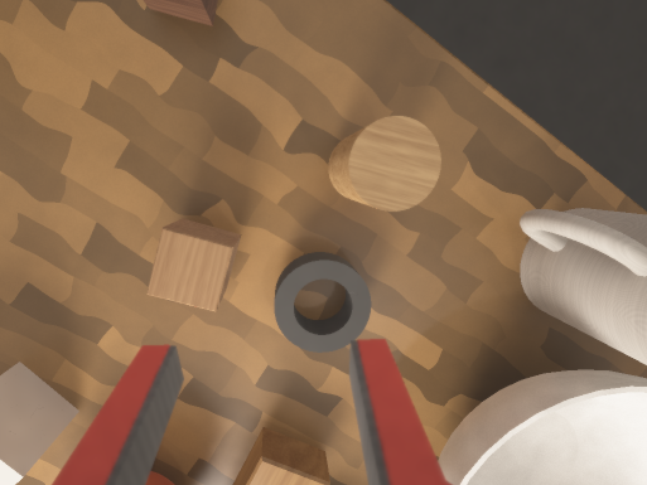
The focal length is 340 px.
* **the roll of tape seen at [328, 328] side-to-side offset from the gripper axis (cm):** right by 2.6
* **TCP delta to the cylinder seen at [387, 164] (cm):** right by 4.4, up by 3.4, forward by 6.8
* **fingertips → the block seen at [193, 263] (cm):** 8.6
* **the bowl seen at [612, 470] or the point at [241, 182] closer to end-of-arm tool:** point at [241, 182]
